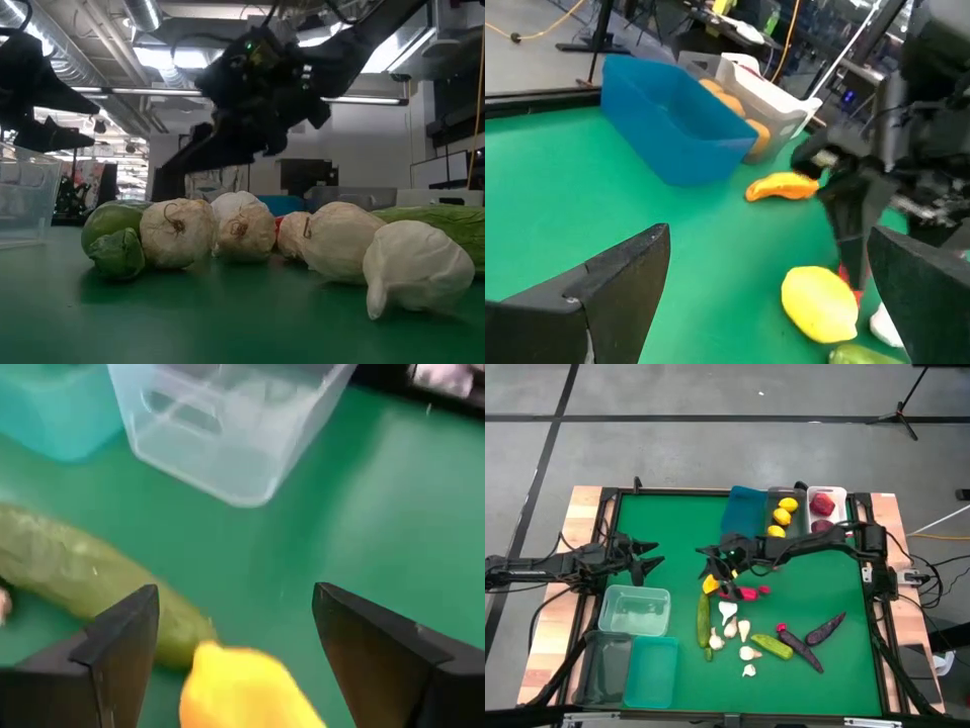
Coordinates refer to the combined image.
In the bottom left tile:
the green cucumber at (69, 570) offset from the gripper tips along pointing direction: 6 cm
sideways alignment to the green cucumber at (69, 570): left by 8 cm
